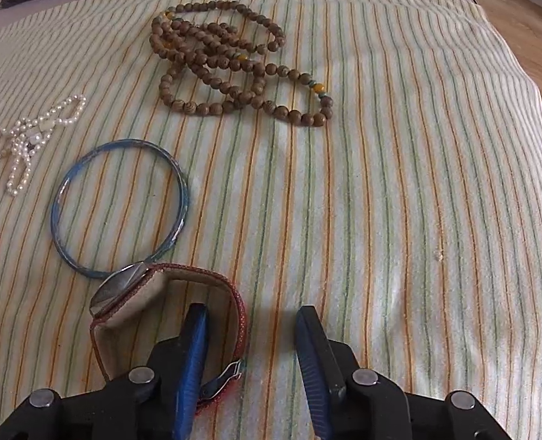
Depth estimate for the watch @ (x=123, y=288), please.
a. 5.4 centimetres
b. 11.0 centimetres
b
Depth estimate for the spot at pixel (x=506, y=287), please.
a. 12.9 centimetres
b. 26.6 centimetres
a
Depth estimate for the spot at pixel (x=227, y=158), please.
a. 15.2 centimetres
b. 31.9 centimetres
a
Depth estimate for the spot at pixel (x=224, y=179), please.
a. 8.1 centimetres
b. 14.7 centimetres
b
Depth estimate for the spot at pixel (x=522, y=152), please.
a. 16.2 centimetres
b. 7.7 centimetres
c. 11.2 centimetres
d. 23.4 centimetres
a
